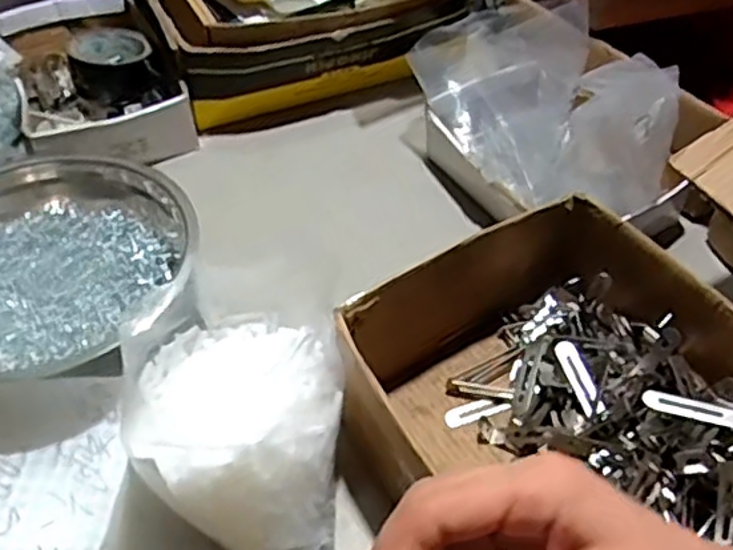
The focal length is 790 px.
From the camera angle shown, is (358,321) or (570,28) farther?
(570,28)

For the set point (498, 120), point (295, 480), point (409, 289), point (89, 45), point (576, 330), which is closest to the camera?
point (295, 480)

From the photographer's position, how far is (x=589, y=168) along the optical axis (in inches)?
29.91

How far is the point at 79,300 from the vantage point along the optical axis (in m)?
0.716

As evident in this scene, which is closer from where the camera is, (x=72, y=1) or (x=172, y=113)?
(x=172, y=113)

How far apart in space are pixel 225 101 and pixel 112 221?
18.7 cm

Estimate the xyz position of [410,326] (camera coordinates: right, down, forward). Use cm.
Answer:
(3.6, 4.1, 62.5)

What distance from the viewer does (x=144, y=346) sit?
1.962 feet

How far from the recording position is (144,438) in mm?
561

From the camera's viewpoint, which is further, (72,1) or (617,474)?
(72,1)

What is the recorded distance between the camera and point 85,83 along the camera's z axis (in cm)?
89.6

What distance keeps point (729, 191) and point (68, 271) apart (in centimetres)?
57.4

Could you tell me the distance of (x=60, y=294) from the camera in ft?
2.374

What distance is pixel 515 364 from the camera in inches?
25.70

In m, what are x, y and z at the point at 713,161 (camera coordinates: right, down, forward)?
(0.274, -0.089, 0.593)

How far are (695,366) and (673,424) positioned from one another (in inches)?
2.56

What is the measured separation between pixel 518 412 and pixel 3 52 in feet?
2.089

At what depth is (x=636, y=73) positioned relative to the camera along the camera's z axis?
2.248ft

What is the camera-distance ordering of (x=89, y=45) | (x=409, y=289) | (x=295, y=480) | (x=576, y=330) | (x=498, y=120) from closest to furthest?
(x=295, y=480) → (x=409, y=289) → (x=576, y=330) → (x=498, y=120) → (x=89, y=45)

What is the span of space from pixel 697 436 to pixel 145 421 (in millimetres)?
396

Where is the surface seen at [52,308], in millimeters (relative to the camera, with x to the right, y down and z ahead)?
(-265, 28, 711)

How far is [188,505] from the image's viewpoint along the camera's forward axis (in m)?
0.540

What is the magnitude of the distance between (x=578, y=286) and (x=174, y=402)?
0.347 m
